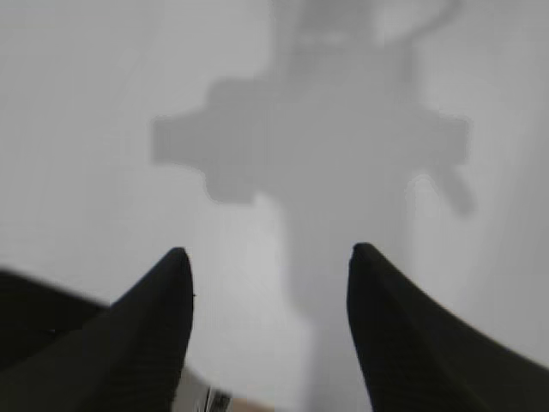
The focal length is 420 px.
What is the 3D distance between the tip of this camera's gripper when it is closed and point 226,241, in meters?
0.09

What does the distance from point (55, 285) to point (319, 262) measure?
13.7 cm

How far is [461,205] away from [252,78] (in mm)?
116

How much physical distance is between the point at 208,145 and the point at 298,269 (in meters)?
0.08

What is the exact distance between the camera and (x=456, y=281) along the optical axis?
0.21m

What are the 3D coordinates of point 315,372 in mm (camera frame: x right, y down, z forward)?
(20, 95, 221)

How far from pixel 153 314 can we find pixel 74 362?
0.02m

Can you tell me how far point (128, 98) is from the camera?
0.20 m

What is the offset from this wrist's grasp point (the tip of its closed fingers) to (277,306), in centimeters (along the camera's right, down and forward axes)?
(0.2, 3.4, 9.5)

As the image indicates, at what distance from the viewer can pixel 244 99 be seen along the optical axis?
198 millimetres

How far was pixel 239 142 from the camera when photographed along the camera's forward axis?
0.20 metres

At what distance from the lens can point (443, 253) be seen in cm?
20.7

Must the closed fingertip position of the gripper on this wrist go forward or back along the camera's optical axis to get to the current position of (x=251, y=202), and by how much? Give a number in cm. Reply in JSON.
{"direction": "forward", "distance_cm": 8.6}

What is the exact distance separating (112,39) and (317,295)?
15.7 centimetres

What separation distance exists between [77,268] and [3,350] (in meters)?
0.07

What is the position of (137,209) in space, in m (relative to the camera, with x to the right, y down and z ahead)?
(-0.069, 0.010, 0.210)

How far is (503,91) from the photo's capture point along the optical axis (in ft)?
0.63

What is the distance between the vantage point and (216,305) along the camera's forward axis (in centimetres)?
21.7

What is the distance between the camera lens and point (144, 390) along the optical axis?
78 mm

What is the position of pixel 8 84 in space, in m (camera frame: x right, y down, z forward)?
(-0.128, -0.051, 0.202)

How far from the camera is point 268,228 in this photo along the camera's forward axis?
209 millimetres

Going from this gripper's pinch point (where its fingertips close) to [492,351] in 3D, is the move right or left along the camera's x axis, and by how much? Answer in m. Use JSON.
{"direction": "right", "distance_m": 0.037}
